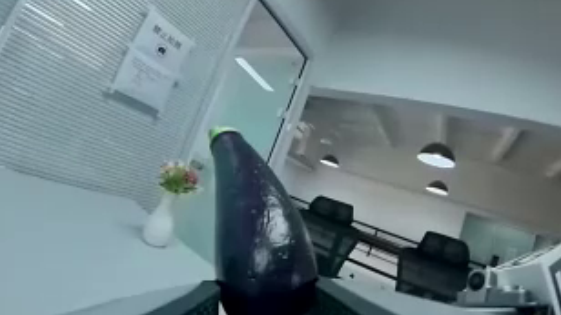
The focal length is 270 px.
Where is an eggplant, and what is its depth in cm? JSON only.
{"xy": [255, 226], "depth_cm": 11.2}
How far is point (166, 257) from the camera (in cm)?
85.3
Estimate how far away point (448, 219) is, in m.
5.68
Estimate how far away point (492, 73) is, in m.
1.80
